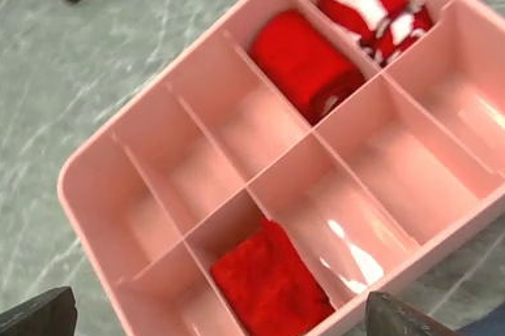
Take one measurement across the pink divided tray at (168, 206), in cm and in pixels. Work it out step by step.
True size ≈ 30.4 cm
Edges: (118, 316), (488, 8)
Size in the image = √((488 − 118)² + (316 − 8)²) = 481 px
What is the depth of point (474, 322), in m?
0.321
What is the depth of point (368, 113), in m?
0.369
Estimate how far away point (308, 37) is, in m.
0.387
